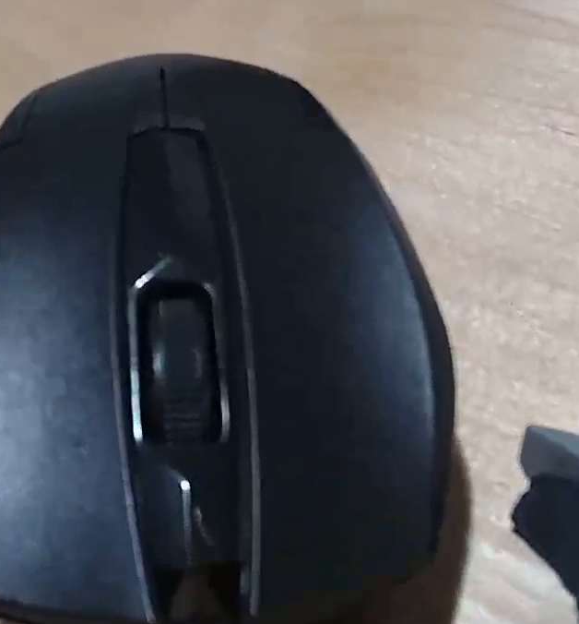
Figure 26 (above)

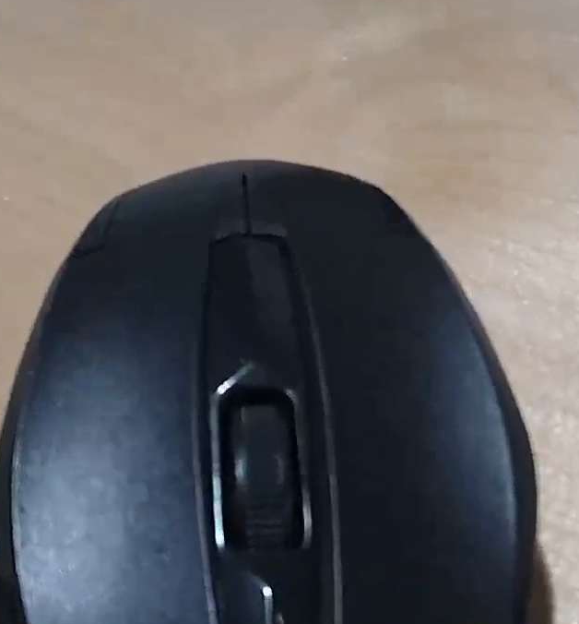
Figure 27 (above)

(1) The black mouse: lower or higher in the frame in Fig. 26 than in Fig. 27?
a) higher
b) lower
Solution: a) higher
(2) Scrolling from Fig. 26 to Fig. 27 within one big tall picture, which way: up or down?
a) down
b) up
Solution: b) up
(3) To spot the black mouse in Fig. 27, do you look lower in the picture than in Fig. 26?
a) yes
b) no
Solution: a) yes
